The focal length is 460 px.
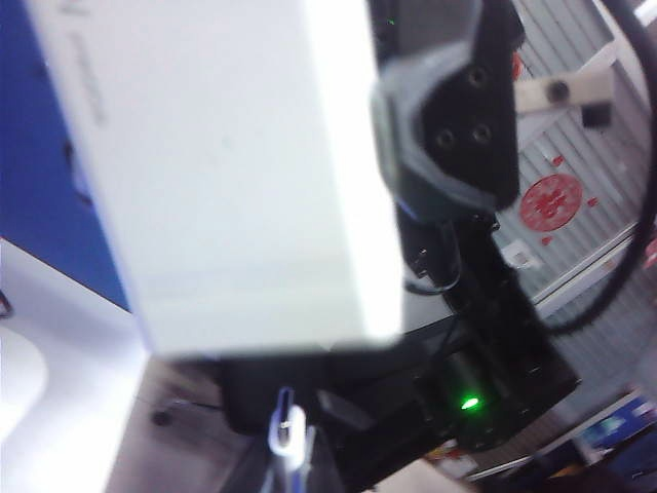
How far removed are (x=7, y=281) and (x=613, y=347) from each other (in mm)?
2333

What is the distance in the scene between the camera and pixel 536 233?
1.947m

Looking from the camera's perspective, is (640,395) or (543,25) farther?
(640,395)

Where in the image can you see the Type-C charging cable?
[290, 431]

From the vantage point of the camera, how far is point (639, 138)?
1758 mm

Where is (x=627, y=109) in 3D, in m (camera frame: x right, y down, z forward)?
(1.061, -0.505, 1.710)

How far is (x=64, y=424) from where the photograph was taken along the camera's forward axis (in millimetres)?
508

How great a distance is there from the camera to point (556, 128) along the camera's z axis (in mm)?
1747

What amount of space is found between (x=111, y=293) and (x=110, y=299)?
0.41 inches

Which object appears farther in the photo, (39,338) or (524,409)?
(39,338)

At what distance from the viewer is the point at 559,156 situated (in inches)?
70.39

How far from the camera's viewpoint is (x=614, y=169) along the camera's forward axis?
5.955 feet

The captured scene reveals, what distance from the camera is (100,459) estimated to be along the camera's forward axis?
0.524 m

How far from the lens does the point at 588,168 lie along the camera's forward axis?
5.967 feet

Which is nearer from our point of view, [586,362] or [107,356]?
[107,356]

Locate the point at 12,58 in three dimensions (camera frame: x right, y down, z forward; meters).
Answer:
(-0.374, -0.219, 0.536)

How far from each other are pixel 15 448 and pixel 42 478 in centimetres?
3.9

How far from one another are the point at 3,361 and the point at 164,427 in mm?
1054
